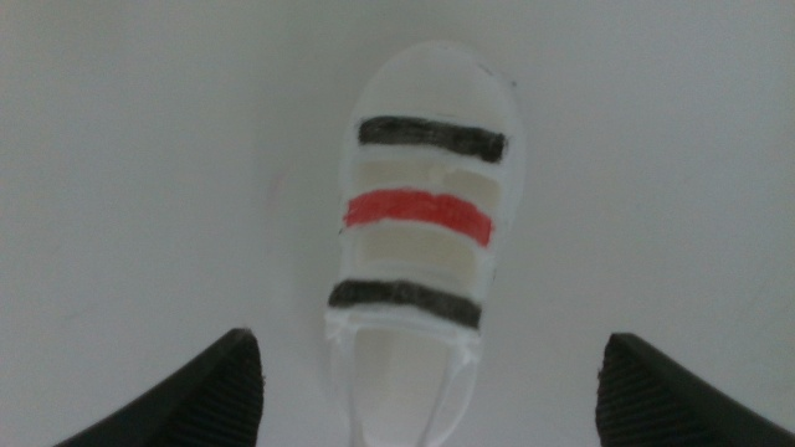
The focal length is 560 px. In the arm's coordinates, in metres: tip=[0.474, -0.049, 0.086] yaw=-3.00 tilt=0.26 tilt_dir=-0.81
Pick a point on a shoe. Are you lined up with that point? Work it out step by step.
Shoe: at (422, 224)
Where the gripper would land: (438, 335)
Offset right in the image ≈ -0.005 m
Offset up in the image ≈ 0.027 m
Image right, in the arm's axes = (cos(yaw), sin(yaw)) = (cos(-3.00), sin(-3.00)) = (-0.990, -0.141)
Image up, in the arm's axes = (-sin(yaw), cos(yaw)) = (0.141, -0.990)
Move = offset right × image right + offset up × image up = -0.005 × (-0.990, -0.141) + 0.027 × (0.141, -0.990) = (0.009, -0.026) m
Goal = tip + move = (0.474, -0.049) + (0.009, -0.026) = (0.483, -0.075) m
Length of the move = √(0.009² + (-0.026)²) = 0.028 m
Lined up (within 0.02 m)? 0.028 ≥ 0.02, so no
